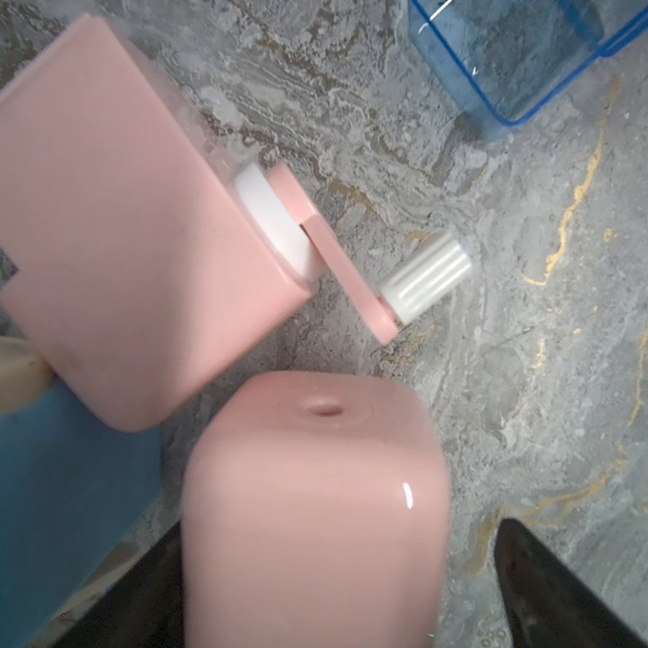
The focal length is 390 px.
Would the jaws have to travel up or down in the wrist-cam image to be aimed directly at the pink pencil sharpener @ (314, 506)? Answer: Up.
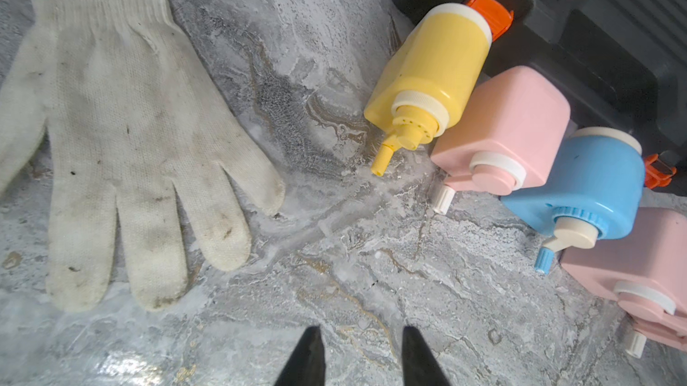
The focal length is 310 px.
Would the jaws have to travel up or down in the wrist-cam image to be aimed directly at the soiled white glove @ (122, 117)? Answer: Up.
